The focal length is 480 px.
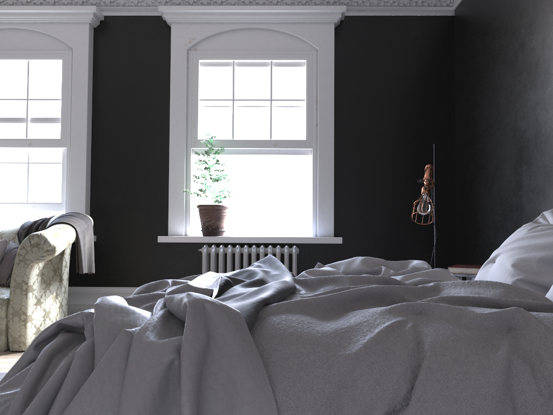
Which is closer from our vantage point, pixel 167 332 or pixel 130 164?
pixel 167 332

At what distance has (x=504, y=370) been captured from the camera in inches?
51.2

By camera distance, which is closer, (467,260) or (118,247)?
(467,260)

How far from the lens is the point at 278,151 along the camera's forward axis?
213 inches

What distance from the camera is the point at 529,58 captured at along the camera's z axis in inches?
150

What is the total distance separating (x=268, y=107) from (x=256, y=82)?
31cm

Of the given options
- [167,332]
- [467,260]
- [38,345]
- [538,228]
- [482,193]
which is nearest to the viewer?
[167,332]

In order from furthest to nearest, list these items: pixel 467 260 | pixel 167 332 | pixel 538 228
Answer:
pixel 467 260 → pixel 538 228 → pixel 167 332

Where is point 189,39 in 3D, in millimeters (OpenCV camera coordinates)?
(-983, -1999, 5399)

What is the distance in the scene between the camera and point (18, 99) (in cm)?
545

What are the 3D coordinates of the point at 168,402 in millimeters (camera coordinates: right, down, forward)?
(-271, 464, 1199)

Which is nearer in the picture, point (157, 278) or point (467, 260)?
point (467, 260)

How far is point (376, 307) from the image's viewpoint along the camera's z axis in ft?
5.94

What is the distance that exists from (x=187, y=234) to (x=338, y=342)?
4.13 m

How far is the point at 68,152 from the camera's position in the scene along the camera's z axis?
5.40 m

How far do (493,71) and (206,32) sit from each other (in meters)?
3.05

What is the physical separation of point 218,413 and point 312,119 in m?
4.51

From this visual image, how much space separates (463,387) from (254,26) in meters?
4.93

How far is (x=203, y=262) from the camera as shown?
505cm

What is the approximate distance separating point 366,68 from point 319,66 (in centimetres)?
57

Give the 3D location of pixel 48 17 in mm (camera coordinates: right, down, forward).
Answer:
(-2555, -2239, 5375)

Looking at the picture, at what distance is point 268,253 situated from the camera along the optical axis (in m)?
5.07

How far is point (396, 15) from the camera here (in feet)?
18.1
